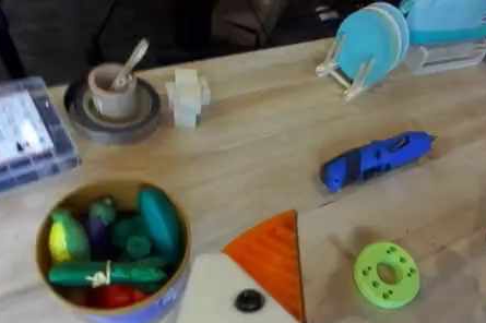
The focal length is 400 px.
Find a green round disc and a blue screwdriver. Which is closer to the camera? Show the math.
Green round disc: at (388, 295), depth ≈ 51.0 cm
Blue screwdriver: at (374, 158), depth ≈ 59.3 cm
Compare the depths: 51.0 < 59.3
Closer: green round disc
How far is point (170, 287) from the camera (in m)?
0.383
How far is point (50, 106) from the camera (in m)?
0.512
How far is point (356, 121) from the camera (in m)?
0.678
